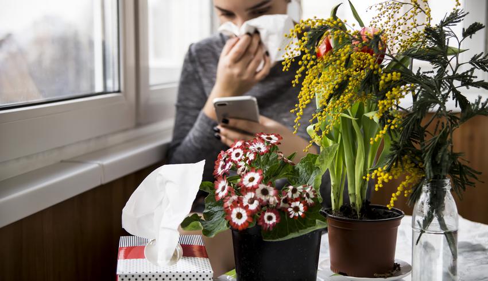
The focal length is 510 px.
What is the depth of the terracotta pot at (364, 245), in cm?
78.7
